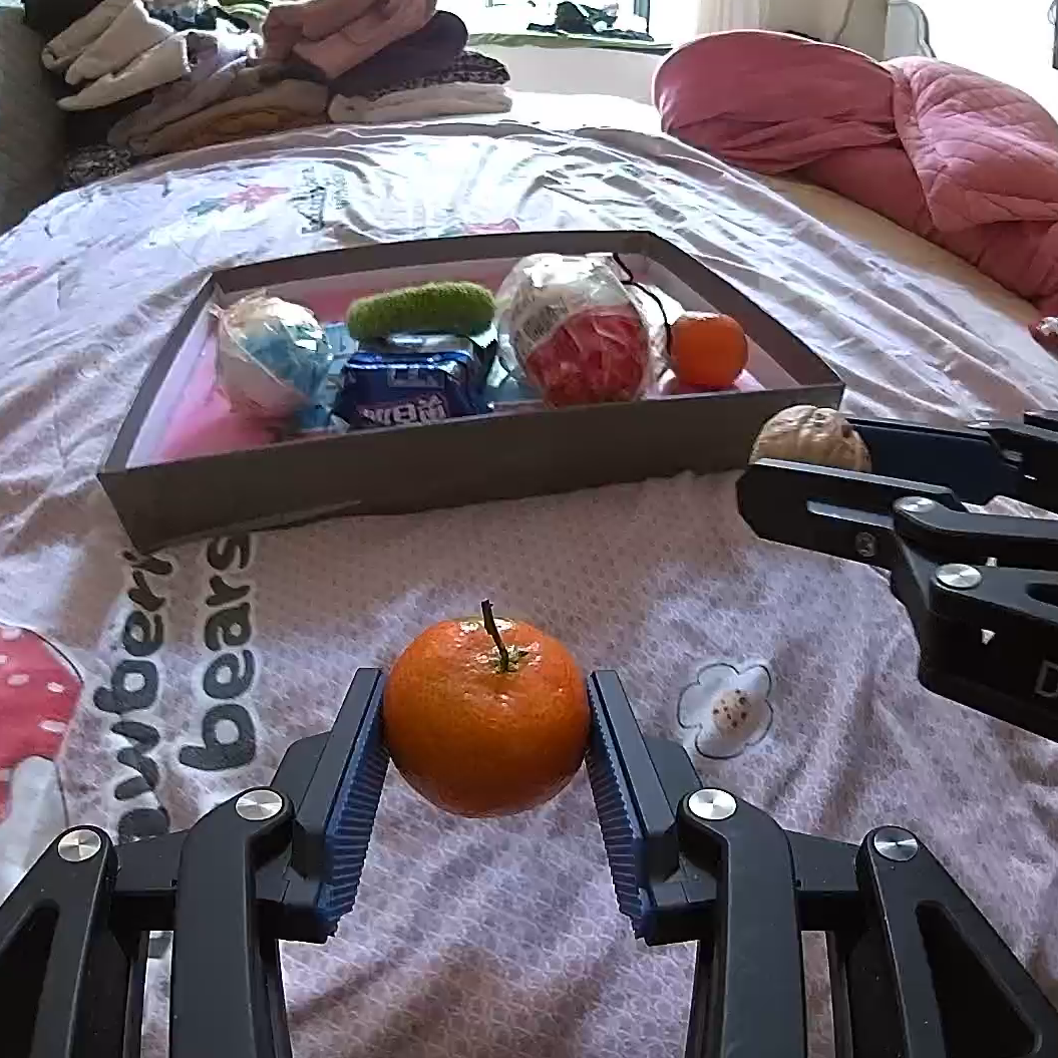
If the aim is to nudge the walnut so it ends up further from the orange tangerine at [485, 715], should the gripper contact the walnut on its left or right side from the camera's perspective?
Left

Sweeping a vertical line from the image's left edge toward its right, would it reach the orange tangerine at [485, 715] before the walnut?
Yes

